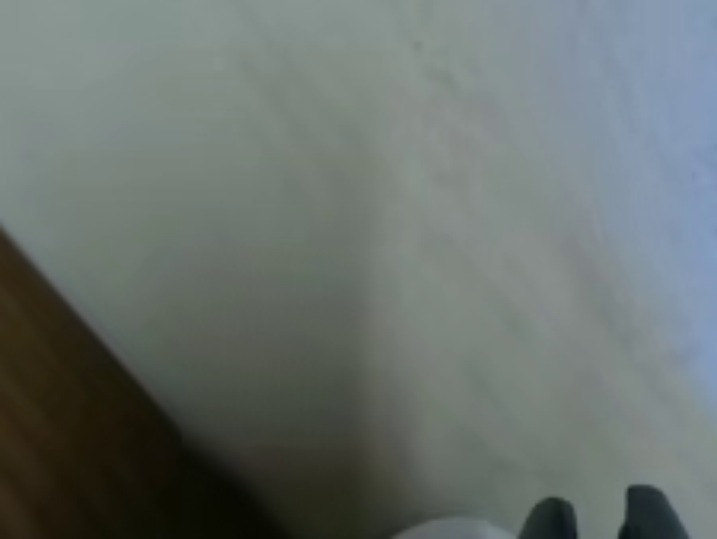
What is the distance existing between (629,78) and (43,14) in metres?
0.117

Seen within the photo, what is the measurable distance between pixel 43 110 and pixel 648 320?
0.424ft

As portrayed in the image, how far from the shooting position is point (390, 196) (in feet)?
0.635

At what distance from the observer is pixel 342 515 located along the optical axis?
240 mm

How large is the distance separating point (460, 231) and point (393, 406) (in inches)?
1.80

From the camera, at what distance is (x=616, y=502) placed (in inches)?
7.91

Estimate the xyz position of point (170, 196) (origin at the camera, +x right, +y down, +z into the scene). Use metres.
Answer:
(-0.036, -0.015, 0.219)

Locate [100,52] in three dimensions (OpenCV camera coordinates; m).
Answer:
(-0.048, -0.042, 0.211)

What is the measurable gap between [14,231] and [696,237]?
5.96 inches

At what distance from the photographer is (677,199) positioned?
166 millimetres

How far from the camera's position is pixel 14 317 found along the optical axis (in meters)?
0.246

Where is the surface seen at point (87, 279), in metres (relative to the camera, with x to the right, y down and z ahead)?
(-0.057, 0.002, 0.242)

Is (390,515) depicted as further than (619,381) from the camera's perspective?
Yes

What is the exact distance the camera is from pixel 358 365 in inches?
8.50

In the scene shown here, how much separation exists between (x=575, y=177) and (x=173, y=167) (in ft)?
0.275

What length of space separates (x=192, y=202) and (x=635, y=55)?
9.8 cm

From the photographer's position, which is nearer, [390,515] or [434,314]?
[434,314]

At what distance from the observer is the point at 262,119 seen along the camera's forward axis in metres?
0.199

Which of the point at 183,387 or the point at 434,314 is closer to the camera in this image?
the point at 434,314

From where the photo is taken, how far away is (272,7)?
188 millimetres

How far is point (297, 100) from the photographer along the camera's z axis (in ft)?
0.636
